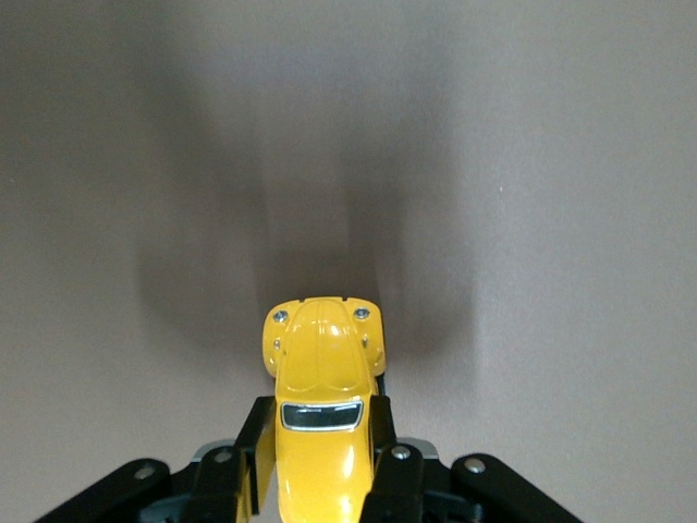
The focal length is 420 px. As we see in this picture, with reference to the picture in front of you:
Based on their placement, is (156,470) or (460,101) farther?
(460,101)

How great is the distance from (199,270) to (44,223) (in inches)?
2.81

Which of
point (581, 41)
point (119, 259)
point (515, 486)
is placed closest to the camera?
point (515, 486)

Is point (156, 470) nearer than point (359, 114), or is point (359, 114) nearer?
point (156, 470)

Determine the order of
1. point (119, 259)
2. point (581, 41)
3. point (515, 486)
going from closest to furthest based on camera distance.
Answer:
point (515, 486) → point (581, 41) → point (119, 259)

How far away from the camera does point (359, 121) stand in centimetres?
16.7

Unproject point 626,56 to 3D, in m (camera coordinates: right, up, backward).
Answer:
(0.104, 0.078, -0.157)

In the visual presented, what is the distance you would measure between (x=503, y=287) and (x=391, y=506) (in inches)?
4.26

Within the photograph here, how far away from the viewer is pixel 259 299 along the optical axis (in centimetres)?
17.9

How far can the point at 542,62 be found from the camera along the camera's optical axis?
159 mm

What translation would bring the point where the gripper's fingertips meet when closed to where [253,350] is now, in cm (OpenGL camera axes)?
(-3.2, 2.2, -1.9)

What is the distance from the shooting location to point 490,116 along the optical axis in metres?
0.163

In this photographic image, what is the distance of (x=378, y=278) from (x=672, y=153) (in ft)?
0.405

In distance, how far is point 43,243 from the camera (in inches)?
7.16

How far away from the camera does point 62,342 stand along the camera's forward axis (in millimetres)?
188

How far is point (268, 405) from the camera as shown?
0.149m

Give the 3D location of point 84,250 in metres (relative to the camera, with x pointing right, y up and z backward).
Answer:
(-0.116, 0.006, -0.181)

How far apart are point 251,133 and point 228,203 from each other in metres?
0.030

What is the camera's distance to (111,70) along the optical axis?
0.170 metres

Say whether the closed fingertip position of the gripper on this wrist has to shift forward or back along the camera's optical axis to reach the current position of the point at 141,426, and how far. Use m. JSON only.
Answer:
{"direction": "forward", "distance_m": 0.027}

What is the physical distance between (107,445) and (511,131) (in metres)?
0.224

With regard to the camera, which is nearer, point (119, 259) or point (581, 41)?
point (581, 41)

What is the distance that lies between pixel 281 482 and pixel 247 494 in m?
0.029

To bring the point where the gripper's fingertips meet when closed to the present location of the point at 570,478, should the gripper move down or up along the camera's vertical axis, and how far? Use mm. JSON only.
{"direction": "down", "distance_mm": 34}

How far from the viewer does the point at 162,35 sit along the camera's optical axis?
167 mm

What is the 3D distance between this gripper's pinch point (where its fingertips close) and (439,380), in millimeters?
52

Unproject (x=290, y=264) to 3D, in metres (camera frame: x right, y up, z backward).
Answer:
(-0.025, 0.000, -0.176)
